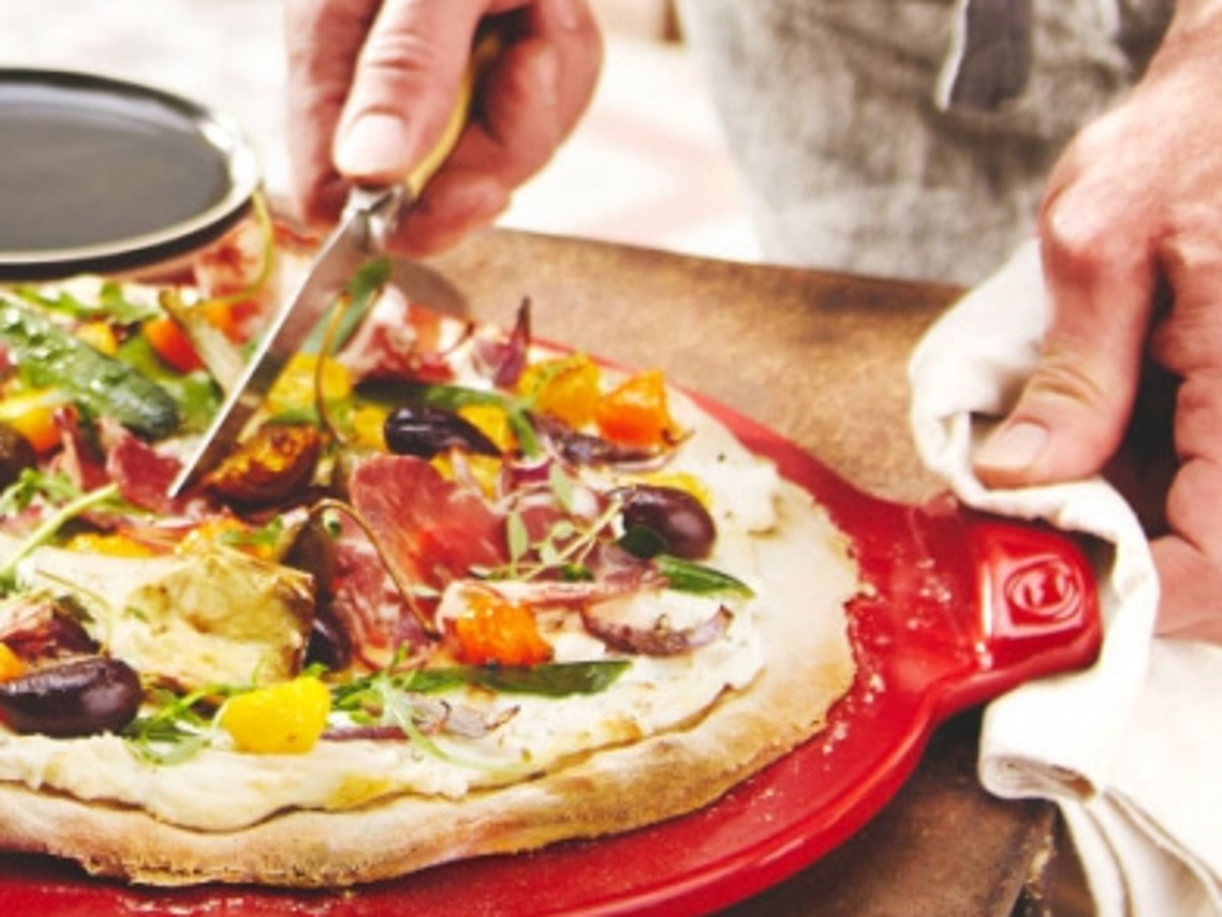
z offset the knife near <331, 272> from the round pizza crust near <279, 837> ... 7.8 in.
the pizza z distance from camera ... 37.5 in.
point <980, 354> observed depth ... 41.5 in.
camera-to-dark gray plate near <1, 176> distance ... 49.6 in.
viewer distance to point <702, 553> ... 40.0 in.
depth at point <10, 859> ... 35.3 in.
